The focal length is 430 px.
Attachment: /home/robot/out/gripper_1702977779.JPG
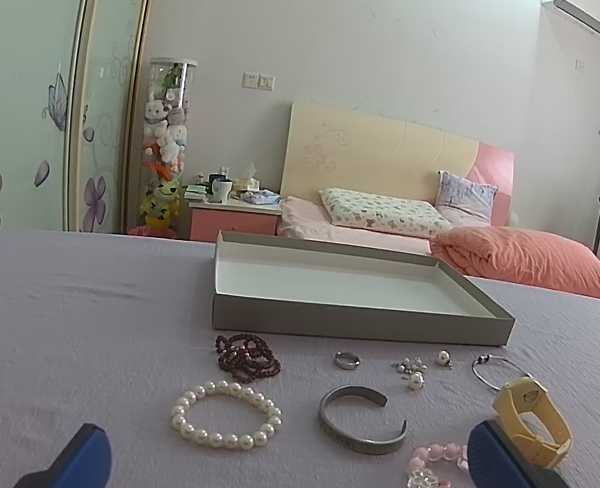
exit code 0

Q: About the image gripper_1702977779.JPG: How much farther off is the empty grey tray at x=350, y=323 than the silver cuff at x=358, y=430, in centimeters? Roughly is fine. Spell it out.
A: Twelve centimetres.
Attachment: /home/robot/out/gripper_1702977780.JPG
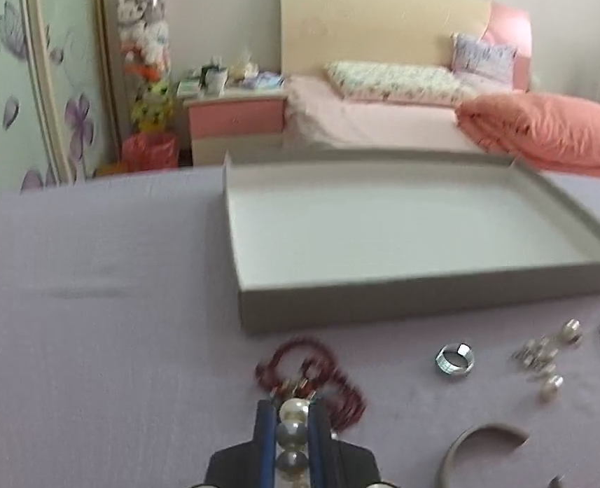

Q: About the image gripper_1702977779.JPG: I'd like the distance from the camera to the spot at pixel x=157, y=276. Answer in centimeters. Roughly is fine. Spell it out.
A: Forty-eight centimetres.
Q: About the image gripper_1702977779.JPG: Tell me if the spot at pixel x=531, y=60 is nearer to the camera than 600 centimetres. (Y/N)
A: Y.
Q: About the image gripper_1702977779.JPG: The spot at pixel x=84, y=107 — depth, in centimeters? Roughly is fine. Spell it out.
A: One hundred forty-four centimetres.
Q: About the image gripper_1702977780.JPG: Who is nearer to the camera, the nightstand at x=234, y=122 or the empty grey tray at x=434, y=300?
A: The empty grey tray.
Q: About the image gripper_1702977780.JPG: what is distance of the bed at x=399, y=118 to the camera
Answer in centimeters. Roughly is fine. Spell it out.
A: One hundred sixty-six centimetres.
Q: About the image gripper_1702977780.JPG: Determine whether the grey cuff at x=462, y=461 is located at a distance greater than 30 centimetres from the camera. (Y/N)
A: N.
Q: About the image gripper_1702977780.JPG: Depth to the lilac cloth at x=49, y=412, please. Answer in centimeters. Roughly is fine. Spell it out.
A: Nineteen centimetres.
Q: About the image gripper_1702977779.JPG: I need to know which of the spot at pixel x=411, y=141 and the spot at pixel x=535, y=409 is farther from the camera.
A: The spot at pixel x=411, y=141.
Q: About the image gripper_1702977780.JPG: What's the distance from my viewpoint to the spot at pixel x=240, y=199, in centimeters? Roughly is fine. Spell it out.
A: Thirty-nine centimetres.
